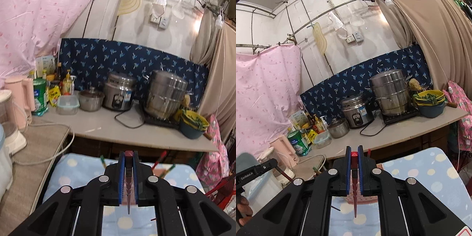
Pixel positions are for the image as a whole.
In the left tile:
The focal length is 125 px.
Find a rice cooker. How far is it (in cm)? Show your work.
Location: (119, 94)
Opposite edges: (115, 111), (122, 74)
Size in the image = sqrt((122 - 115)^2 + (111 - 74)^2) = 38 px
Real size: about 26.5 cm
Distance = focal length * real size / size in the image = 125 * 26.5 / 38 = 87.2 cm
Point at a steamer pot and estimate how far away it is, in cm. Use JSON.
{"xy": [165, 94], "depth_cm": 77.5}
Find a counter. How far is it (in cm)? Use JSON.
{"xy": [108, 130], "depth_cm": 69.7}
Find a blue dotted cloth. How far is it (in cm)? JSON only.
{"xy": [71, 173], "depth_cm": 43.6}
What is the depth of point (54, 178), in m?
0.385
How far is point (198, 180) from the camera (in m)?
0.524
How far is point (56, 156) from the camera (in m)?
0.402
